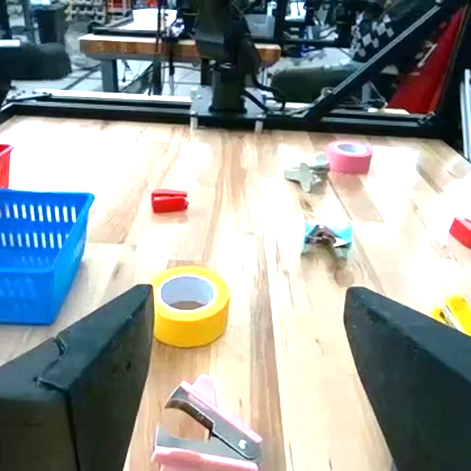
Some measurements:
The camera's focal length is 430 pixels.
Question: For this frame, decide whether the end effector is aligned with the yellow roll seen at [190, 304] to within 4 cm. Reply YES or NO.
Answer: NO

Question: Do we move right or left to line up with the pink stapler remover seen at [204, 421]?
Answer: left

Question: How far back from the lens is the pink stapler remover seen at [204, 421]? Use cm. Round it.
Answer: 23 cm

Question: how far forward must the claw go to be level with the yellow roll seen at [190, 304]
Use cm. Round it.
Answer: 19 cm

